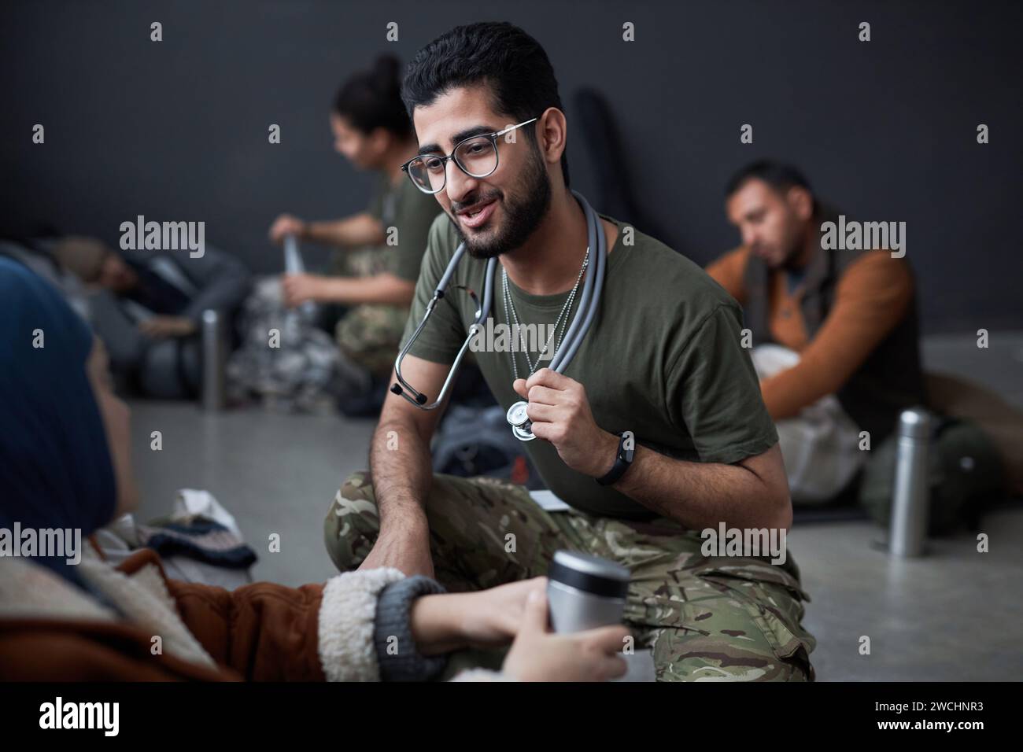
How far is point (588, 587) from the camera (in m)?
1.035
